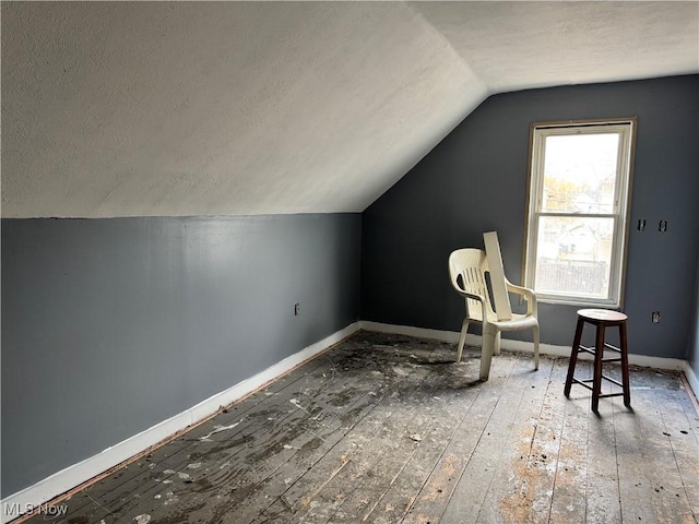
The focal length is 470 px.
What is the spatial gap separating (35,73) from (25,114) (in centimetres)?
16

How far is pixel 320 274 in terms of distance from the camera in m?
4.13

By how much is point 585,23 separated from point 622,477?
2332 millimetres

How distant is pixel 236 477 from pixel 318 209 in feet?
7.36

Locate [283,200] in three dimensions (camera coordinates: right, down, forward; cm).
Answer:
(-46, -43, 329)

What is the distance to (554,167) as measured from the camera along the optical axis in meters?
4.06

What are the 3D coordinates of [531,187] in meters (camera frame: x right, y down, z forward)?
(1.58, -0.65, 4.11)

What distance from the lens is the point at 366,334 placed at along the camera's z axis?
4734mm

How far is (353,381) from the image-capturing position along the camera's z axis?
3.47 m

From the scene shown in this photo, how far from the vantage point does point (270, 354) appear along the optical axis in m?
3.47

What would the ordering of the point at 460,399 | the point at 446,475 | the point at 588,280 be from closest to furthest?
the point at 446,475 < the point at 460,399 < the point at 588,280

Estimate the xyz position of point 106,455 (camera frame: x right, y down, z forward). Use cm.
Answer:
(-115, 92, 224)

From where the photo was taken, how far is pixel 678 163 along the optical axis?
3.68 meters

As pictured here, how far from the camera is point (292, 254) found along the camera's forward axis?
3688 millimetres

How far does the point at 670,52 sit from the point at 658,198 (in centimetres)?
115

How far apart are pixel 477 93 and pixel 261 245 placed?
7.18 ft

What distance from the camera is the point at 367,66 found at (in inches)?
95.0

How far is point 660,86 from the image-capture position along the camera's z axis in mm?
3688

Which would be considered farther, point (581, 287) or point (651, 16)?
point (581, 287)

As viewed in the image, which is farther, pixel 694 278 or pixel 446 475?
pixel 694 278

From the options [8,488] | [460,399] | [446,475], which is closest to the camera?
[8,488]

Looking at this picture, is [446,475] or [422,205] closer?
[446,475]

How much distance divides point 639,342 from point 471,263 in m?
1.49
